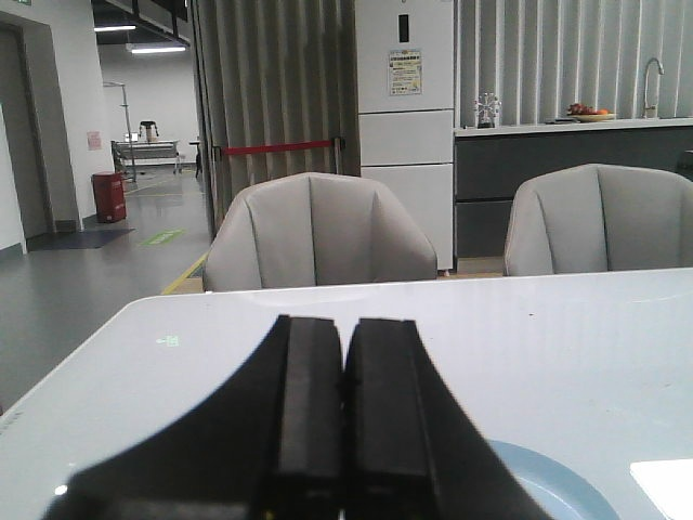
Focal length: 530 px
nearest to cam (point (272,338)|point (485,434)):
point (272,338)
estimated depth of point (343,379):
10 cm
viewer distance to point (239,413):
8 cm
camera range to point (324,397):
9 cm
